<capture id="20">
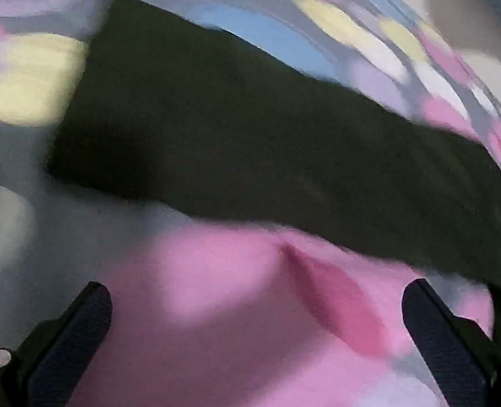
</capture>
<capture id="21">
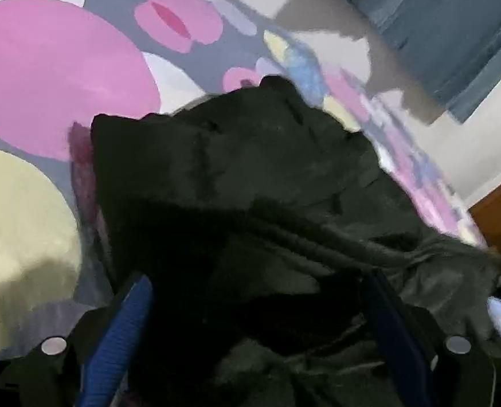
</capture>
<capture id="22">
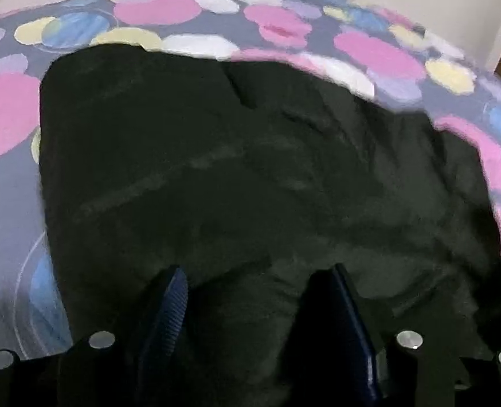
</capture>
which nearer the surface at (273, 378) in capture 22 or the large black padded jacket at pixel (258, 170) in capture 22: The surface at (273, 378) in capture 22
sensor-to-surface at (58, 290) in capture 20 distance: 10.9 cm
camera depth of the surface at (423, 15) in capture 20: 68.3 cm
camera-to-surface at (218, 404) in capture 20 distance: 11.6 cm
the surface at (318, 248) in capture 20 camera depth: 17.3 cm
